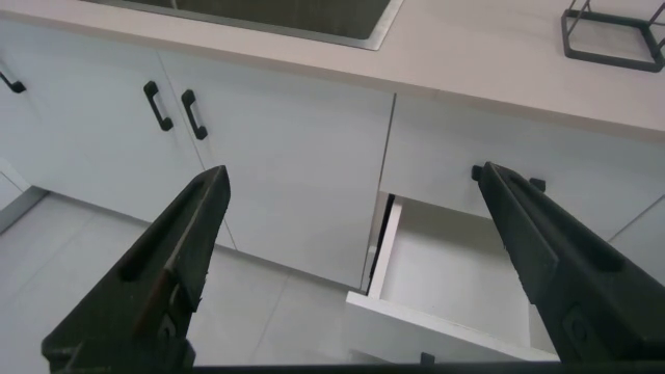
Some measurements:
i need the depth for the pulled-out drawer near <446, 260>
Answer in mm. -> 721
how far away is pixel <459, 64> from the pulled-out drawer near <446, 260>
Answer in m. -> 0.428
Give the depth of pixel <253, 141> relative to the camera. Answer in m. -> 0.606
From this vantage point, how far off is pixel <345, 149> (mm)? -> 549
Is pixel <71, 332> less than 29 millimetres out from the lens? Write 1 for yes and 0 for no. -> 0
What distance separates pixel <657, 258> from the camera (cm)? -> 51.8
